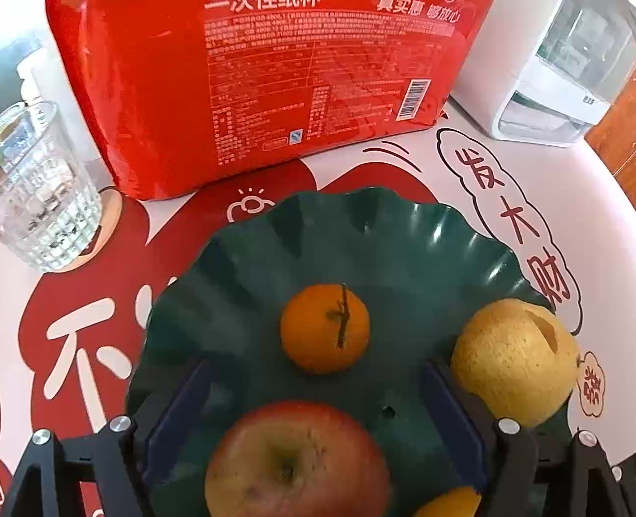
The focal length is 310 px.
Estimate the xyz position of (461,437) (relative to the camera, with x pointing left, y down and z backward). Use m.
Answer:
(-0.043, 0.052, -0.072)

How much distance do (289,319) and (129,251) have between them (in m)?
0.115

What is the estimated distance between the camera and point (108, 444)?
55 millimetres

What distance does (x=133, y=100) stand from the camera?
0.111m

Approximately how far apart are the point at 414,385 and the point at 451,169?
0.183 meters

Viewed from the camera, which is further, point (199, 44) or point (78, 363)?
point (78, 363)

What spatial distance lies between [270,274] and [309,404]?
0.071 meters

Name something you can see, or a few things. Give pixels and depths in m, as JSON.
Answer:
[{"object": "dark green scalloped plate", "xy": [193, 291], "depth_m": 0.133}]

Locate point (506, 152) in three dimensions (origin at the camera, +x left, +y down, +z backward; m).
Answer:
(-0.202, -0.117, -0.274)

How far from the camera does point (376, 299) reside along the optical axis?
15.7 centimetres

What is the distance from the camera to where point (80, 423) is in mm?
111

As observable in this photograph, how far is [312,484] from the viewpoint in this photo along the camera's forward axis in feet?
0.235

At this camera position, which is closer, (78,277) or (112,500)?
(112,500)

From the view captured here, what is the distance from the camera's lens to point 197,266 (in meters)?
0.137

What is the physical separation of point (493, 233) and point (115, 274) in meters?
0.263

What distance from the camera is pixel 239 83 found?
132 millimetres

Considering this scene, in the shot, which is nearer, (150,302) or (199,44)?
(199,44)

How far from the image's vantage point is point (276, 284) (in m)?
0.148
